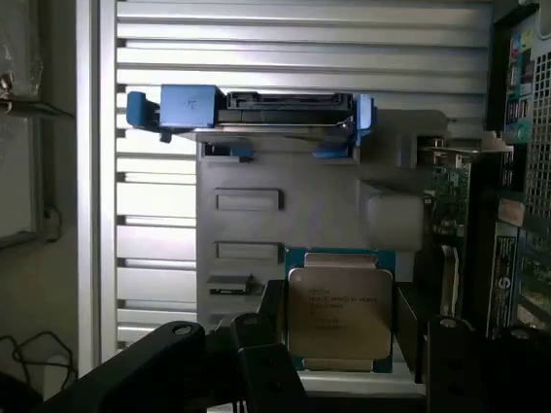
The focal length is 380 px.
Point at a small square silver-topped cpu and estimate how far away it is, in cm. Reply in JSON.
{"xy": [339, 318], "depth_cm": 13.7}
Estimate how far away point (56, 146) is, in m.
1.188
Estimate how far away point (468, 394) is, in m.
0.073
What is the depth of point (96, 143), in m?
0.351
